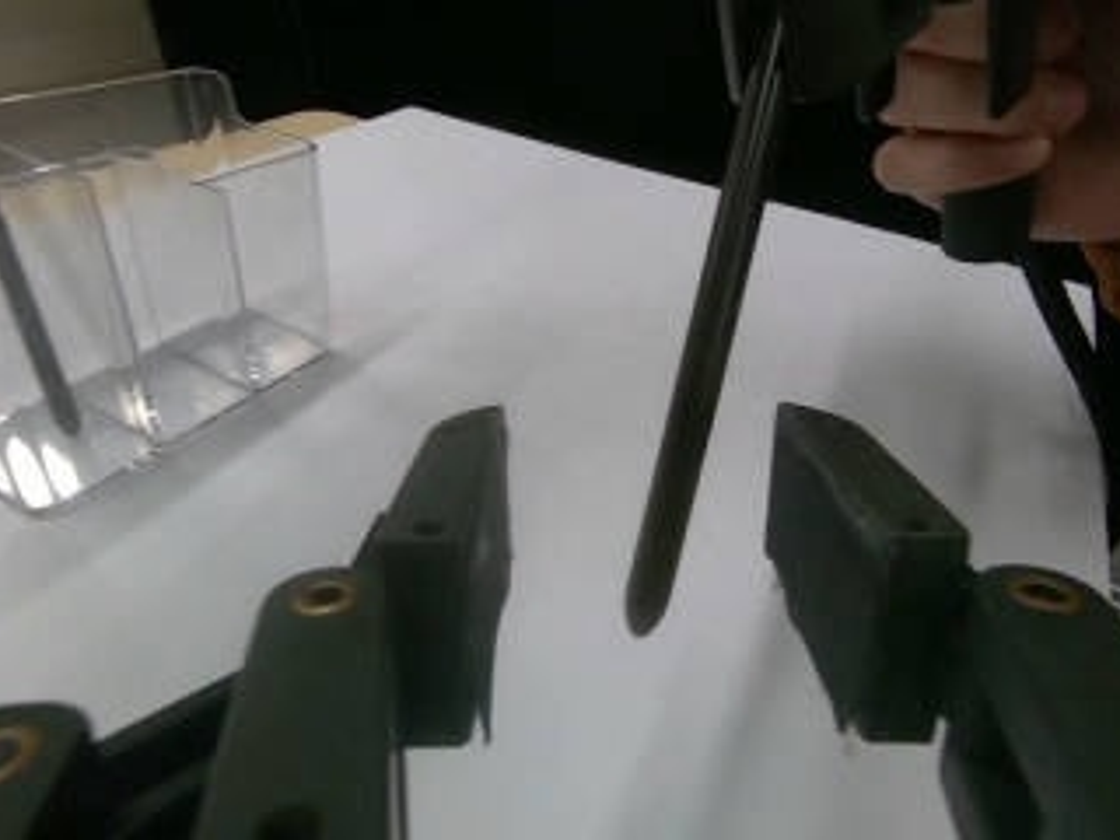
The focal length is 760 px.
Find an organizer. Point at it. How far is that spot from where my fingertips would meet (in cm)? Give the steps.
Where the fingertips would meet: at (632, 471), depth ~ 11.4 cm
Organizer: at (141, 201), depth ~ 21.5 cm
Ahead = object depth - fingertip depth = 21.5 - 11.4 = 10.1 cm
Right of the fingertips ~ -13.1 cm
Down from the fingertips ~ -7.0 cm
Distance = sqrt(ahead**2 + right**2 + down**2) = sqrt(10.1**2 + (-13.1)**2 + (-7.0)**2) = 18.0 cm
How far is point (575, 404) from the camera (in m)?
0.305
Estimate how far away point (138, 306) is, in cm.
22.8
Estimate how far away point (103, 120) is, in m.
0.253
